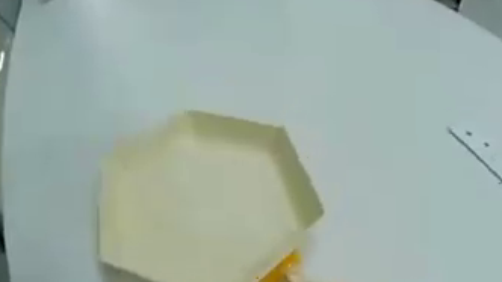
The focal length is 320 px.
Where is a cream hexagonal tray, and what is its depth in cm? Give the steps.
Location: (209, 196)
Endpoints: (101, 184), (309, 226)
Size in pixels = √((309 − 101)² + (226 − 184)²) = 212 px
True size ≈ 20.6 cm
Depth = focal length × true size ÷ size in pixels = 320 × 20.6 ÷ 212 = 31.1 cm
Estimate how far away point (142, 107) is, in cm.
42.9
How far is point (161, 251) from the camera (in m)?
0.281
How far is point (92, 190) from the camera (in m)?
0.337
